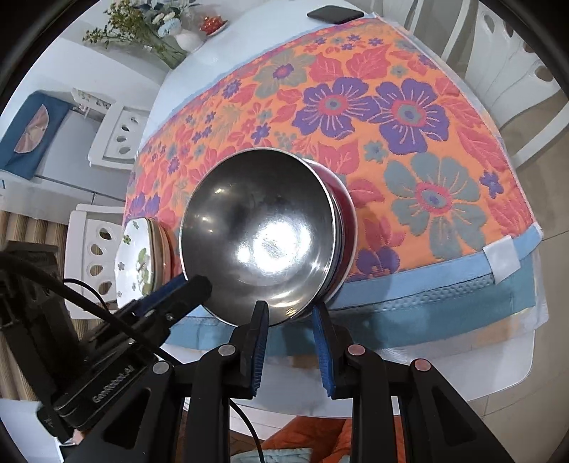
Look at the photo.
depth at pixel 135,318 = 151 millimetres
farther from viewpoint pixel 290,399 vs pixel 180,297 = pixel 290,399
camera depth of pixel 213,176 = 153 millimetres
